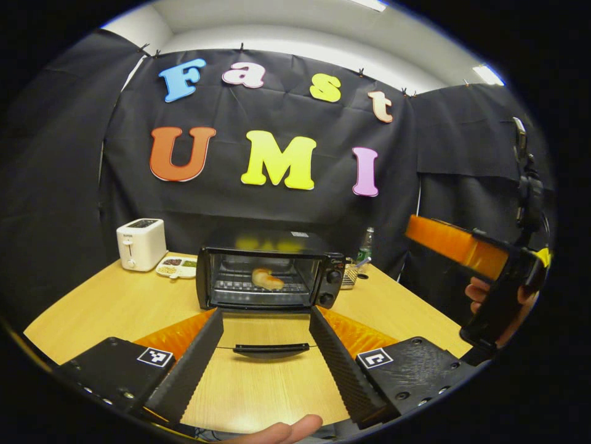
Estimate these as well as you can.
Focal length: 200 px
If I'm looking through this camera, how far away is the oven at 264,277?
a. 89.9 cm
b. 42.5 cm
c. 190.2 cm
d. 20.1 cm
b
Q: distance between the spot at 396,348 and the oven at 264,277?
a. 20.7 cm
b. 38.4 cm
b
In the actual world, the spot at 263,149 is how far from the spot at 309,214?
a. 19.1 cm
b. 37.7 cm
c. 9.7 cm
b
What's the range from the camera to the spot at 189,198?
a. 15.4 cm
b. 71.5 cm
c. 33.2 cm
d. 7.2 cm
b
